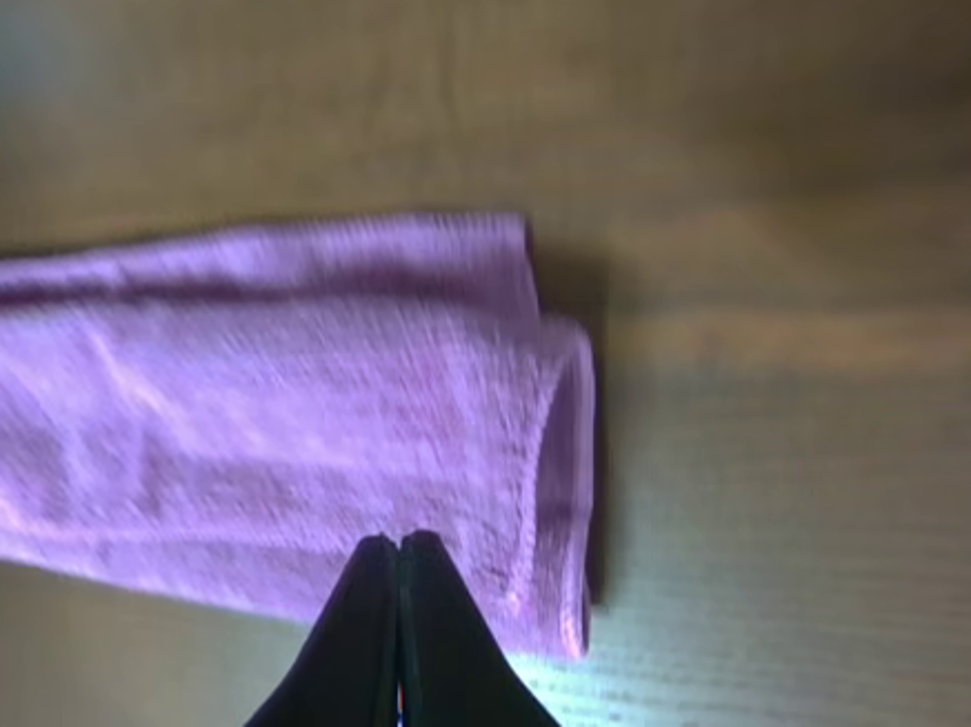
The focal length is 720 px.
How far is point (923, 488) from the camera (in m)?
0.17
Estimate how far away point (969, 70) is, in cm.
16.0
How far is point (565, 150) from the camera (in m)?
0.20
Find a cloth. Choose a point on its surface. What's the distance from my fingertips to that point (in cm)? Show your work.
Where the fingertips would meet: pixel (387, 588), depth: about 9.5 cm
Cloth: pixel (145, 416), depth: about 24.4 cm
Ahead = object depth - fingertip depth = 24.4 - 9.5 = 14.9 cm
Right of the fingertips: about -8.2 cm
Down from the fingertips: about -0.3 cm
Straight-line distance = sqrt(ahead^2 + right^2 + down^2) = sqrt(14.9^2 + (-8.2)^2 + (-0.3)^2) = 17.0 cm
